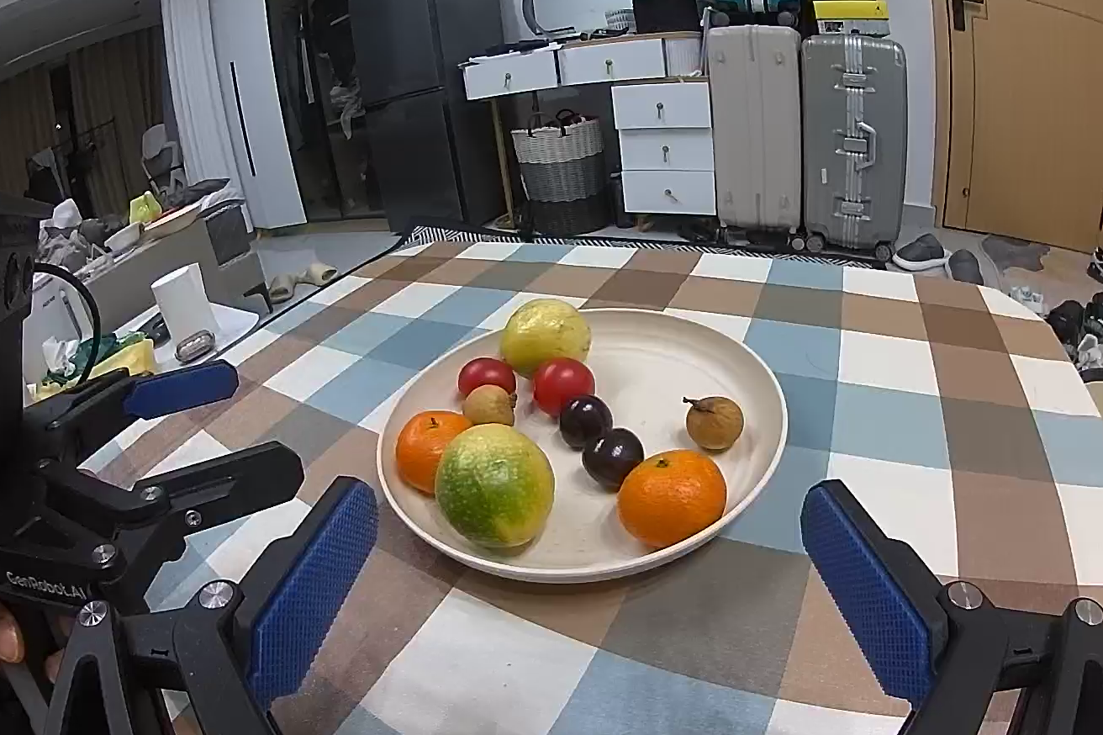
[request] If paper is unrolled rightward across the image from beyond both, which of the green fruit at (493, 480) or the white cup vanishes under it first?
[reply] The white cup
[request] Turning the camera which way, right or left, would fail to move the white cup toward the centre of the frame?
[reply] Right
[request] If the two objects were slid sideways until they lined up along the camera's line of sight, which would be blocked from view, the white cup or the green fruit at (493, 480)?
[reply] The white cup
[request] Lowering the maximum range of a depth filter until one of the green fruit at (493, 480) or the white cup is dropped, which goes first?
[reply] The white cup
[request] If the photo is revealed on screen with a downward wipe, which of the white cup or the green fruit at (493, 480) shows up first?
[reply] The white cup
